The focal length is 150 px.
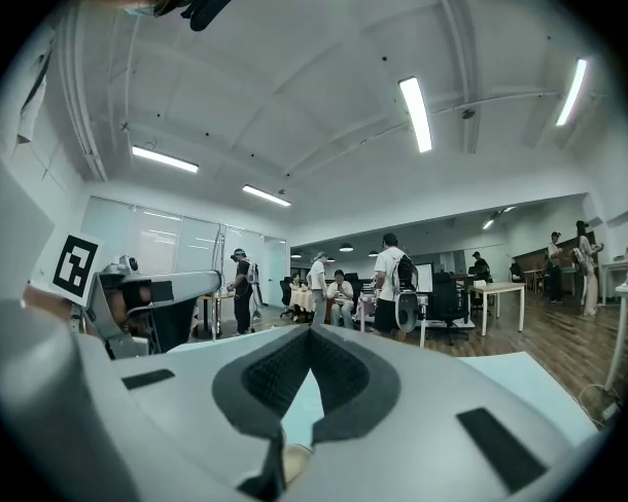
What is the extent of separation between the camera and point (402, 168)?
3.025 meters

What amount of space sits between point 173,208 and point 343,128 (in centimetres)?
394.5

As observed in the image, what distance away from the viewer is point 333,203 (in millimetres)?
4213

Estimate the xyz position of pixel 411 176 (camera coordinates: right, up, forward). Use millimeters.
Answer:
(2139, 1632, 2915)

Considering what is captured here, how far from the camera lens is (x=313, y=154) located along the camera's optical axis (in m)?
3.151

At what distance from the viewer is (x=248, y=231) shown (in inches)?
161.78

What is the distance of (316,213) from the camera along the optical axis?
4.577 metres

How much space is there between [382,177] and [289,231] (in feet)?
10.807

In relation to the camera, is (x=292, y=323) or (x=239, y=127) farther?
(x=292, y=323)

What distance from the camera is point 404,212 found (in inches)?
118.43

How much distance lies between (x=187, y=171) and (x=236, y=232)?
2026mm

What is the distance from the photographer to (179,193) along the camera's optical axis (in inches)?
110.58

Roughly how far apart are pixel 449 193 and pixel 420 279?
6.567 feet

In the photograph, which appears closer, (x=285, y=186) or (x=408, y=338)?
(x=408, y=338)

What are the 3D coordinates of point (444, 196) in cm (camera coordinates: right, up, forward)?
(259.4, 107.0, 249.3)

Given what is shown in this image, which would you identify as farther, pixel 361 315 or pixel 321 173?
pixel 321 173

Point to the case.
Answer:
(290, 463)

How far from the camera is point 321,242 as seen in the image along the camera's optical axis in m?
4.418
